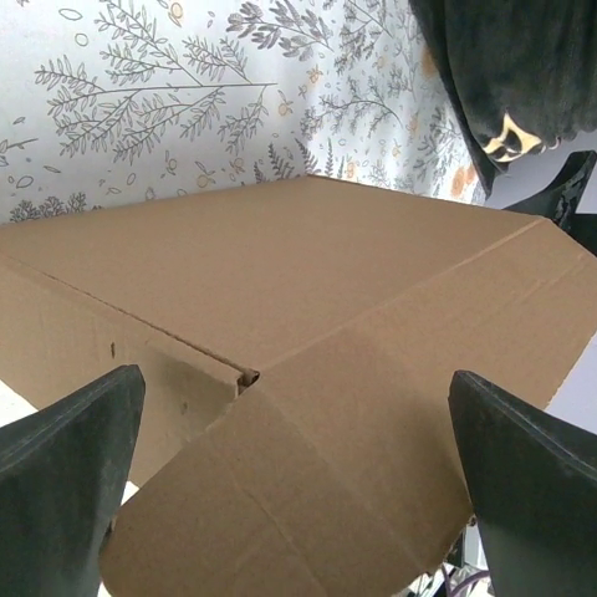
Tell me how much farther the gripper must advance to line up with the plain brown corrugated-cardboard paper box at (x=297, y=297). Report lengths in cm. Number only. 3.6
